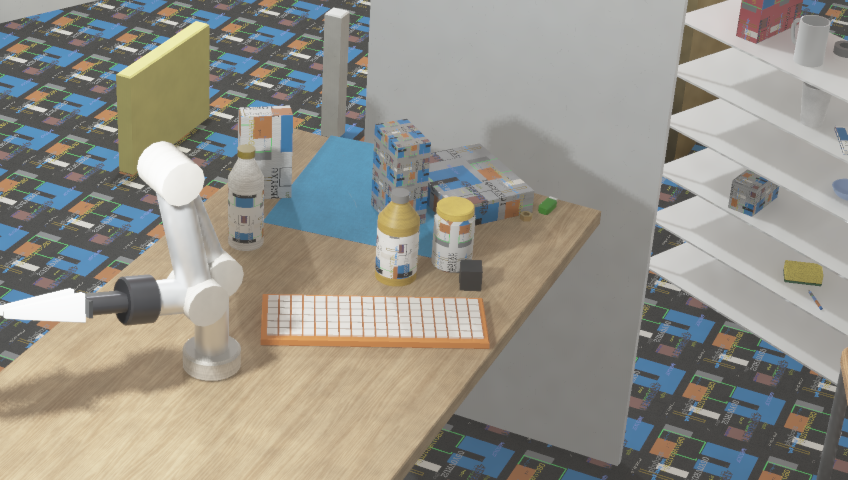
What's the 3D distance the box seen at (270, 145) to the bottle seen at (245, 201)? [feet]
0.6 feet.
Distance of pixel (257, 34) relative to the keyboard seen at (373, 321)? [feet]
10.0 feet.
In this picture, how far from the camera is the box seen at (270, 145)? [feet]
10.1 feet.
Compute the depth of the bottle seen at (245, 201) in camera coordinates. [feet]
9.6 feet.
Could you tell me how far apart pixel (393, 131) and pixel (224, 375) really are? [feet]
2.0 feet.
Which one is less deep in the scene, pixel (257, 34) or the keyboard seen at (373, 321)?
The keyboard seen at (373, 321).
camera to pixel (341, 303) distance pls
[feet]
9.3 feet.
